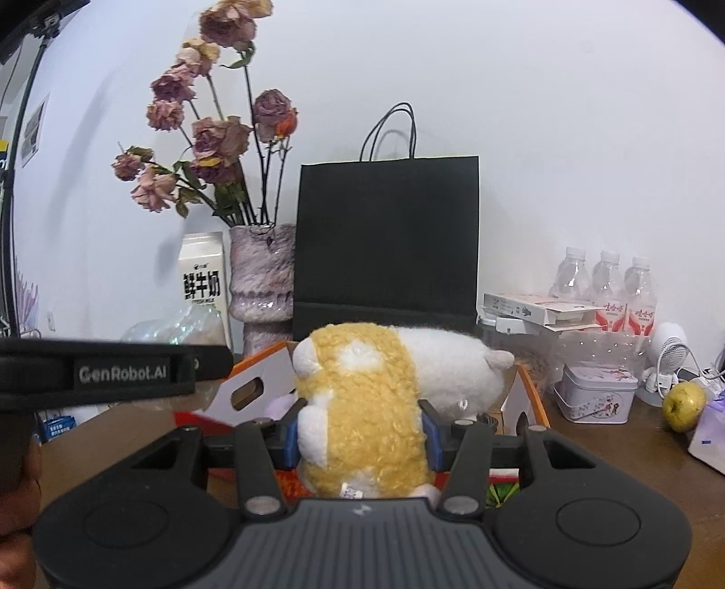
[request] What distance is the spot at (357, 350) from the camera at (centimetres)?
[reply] I'd say 14.3 cm.
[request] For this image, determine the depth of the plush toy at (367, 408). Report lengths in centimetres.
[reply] Roughly 11.5 cm from the viewpoint.
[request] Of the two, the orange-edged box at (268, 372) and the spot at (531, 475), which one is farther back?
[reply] Farther: the orange-edged box at (268, 372)
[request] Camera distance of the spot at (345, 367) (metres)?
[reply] Roughly 0.136 m from the viewpoint.
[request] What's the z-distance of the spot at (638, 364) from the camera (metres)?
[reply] Around 0.401 m.
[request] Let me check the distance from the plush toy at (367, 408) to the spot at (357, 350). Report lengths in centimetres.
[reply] Around 3.3 cm, point to point.
